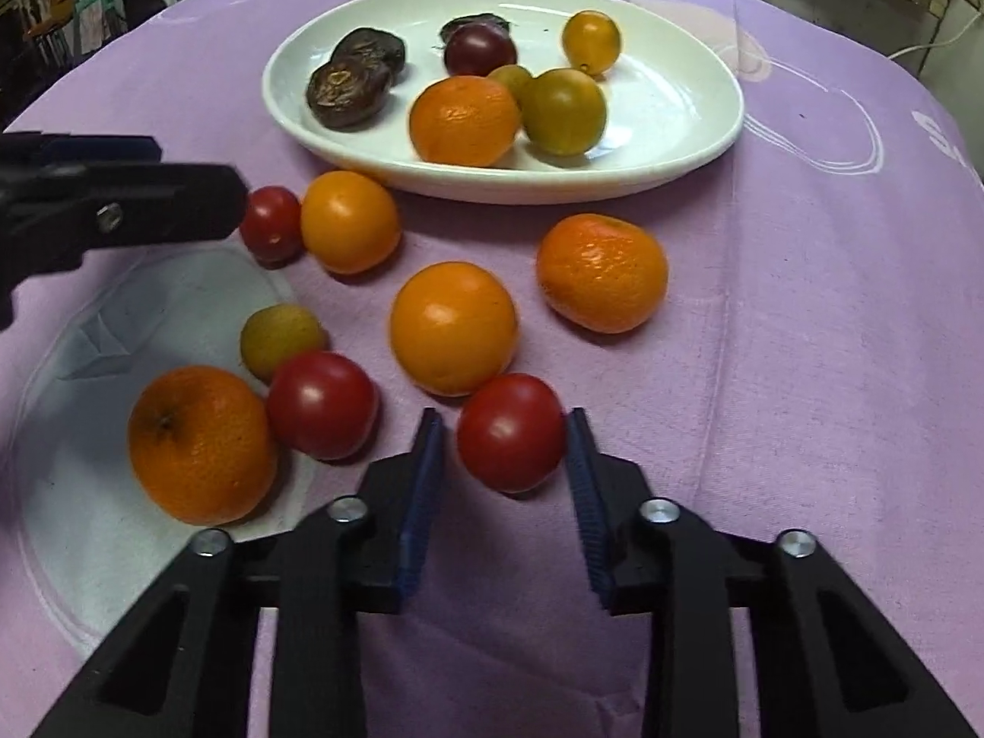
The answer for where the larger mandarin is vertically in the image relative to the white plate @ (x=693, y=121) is down.
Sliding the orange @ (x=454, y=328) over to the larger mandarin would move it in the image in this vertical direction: down.
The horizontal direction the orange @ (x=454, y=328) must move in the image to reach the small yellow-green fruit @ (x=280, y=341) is left.
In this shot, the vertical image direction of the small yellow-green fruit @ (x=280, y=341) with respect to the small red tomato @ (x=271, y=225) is down.
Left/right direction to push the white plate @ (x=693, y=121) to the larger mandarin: left.
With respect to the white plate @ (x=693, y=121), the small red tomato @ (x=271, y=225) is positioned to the left in the frame.
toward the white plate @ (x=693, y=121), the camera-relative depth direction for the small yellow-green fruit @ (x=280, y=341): farther
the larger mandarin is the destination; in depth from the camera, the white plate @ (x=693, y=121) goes closer
